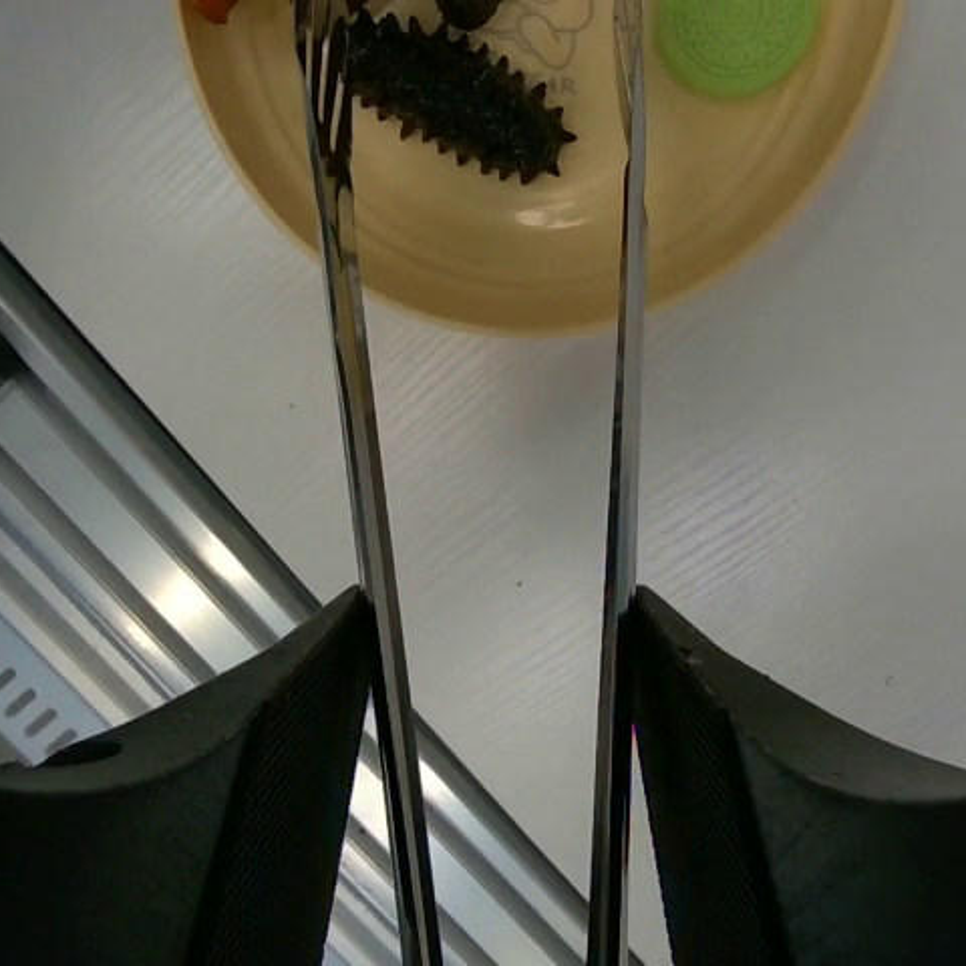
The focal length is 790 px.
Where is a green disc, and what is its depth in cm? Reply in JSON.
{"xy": [727, 49], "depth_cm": 22.4}
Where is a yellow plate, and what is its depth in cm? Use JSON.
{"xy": [481, 252], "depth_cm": 24.8}
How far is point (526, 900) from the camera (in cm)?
31.4
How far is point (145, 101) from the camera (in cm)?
24.9
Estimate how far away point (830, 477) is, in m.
0.26
